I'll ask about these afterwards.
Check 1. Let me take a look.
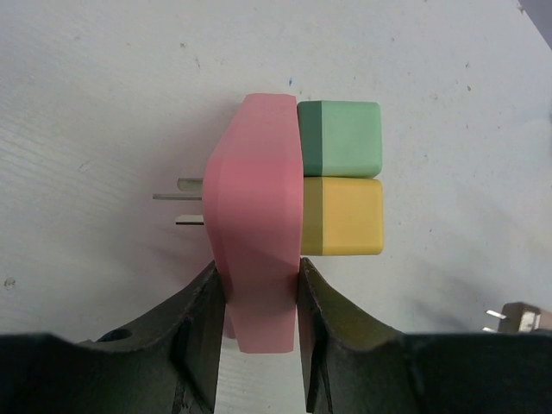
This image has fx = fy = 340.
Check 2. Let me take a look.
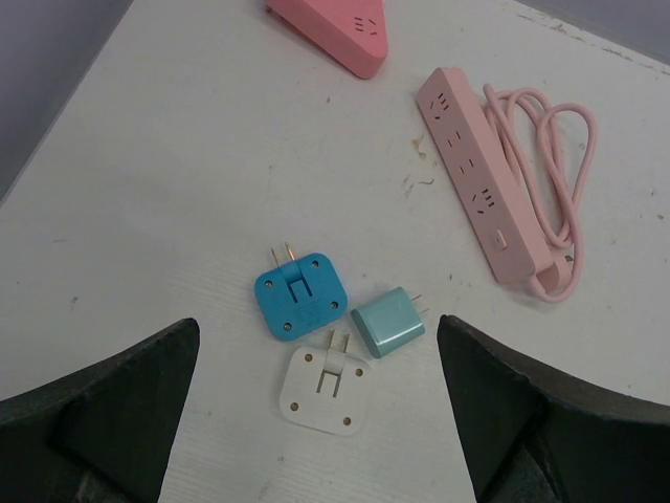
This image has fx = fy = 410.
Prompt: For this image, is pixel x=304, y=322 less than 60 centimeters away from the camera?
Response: Yes

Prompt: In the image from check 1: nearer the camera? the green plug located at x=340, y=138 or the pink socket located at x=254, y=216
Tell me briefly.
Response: The pink socket, it seems.

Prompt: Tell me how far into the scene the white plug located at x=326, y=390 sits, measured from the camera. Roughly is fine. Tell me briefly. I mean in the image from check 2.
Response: 30 centimeters or so.

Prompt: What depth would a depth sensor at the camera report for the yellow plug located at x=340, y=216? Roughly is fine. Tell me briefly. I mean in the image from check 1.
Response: Around 17 centimeters.

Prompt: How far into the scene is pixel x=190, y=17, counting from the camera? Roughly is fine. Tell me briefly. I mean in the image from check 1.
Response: Looks like 21 centimeters.

